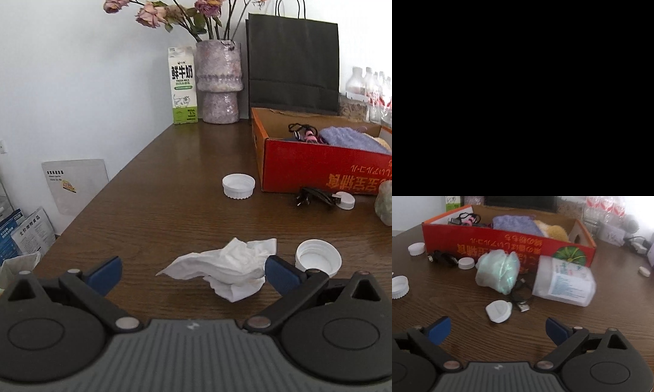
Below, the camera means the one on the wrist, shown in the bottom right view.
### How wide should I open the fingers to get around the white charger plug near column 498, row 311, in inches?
Around 1.3 inches

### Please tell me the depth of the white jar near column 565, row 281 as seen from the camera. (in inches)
Around 7.5 inches

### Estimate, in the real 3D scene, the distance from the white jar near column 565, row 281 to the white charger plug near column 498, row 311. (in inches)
Around 3.6 inches

